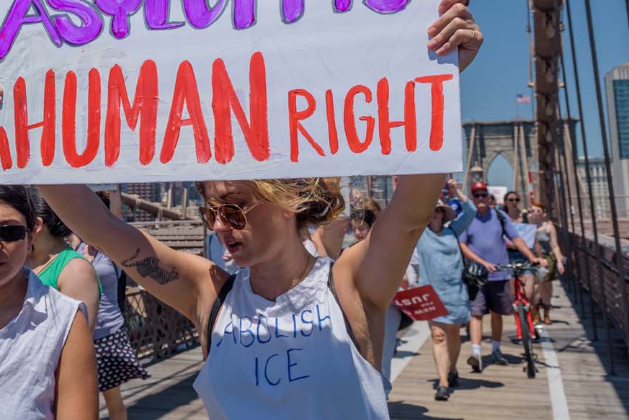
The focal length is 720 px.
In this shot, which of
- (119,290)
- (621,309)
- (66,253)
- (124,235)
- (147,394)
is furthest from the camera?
(621,309)

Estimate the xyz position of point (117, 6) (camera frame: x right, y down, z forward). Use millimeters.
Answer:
(-541, -557, 1913)

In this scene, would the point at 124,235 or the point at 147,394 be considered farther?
the point at 147,394

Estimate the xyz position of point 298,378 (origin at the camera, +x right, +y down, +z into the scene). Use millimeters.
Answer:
(-38, 371, 1638)

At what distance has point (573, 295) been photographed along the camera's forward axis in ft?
52.4

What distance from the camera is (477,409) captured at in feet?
21.6

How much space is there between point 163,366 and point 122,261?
6.86 metres

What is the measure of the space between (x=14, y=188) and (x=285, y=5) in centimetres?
102

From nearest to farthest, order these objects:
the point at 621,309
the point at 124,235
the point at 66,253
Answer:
the point at 124,235 < the point at 66,253 < the point at 621,309

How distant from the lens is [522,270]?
896cm

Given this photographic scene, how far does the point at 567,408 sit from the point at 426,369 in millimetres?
1890

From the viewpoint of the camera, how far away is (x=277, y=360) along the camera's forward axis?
1.67 metres

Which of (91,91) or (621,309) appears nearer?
(91,91)

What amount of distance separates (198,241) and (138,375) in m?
9.30

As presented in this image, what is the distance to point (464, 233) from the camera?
803 cm

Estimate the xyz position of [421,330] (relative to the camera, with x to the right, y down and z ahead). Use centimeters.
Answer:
(159, 180, 1133)

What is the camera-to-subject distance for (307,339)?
1685 millimetres

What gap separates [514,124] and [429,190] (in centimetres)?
7179

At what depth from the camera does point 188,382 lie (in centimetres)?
754

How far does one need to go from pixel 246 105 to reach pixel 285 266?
0.41 meters

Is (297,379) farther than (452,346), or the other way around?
(452,346)

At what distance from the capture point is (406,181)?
5.47 ft

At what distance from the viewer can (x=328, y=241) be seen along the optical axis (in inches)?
140
